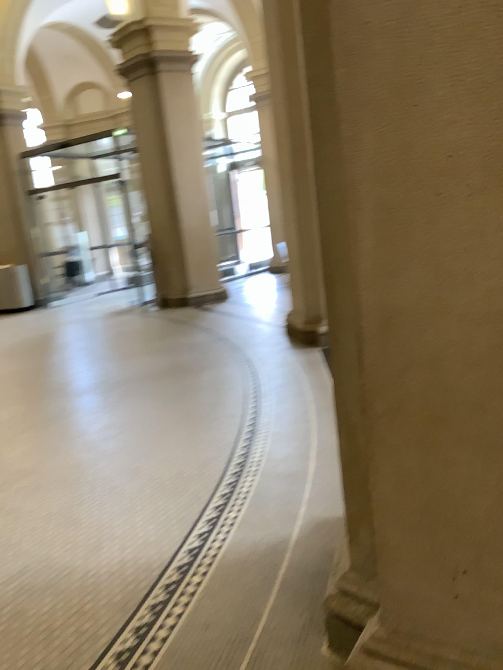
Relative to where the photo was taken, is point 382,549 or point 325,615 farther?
point 325,615

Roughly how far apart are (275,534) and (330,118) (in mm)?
1872

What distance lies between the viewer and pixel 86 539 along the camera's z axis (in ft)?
8.89

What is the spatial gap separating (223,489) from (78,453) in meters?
1.27

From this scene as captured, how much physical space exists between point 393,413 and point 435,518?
282mm

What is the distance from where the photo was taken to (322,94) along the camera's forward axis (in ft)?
4.78

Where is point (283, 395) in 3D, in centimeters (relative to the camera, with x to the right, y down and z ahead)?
(24, 50, 448)

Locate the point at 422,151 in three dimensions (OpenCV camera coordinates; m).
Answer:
(0.36, -0.39, 1.21)

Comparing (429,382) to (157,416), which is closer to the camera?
(429,382)

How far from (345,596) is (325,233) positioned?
1150mm

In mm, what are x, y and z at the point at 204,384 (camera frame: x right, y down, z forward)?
(-427, 458, 4973)

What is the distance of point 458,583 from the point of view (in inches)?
55.1

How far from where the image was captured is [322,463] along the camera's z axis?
321cm

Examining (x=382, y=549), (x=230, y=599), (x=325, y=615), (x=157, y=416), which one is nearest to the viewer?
(x=382, y=549)

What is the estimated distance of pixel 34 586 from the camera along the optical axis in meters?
2.39

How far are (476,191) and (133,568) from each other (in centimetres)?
208

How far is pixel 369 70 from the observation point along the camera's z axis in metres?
1.22

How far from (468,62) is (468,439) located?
2.66 ft

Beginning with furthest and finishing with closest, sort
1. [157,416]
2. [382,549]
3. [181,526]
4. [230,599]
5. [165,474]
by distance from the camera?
[157,416]
[165,474]
[181,526]
[230,599]
[382,549]

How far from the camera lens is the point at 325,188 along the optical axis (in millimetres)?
1537

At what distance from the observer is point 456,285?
1234mm

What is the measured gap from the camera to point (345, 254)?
1372 millimetres

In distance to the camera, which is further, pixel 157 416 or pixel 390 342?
pixel 157 416
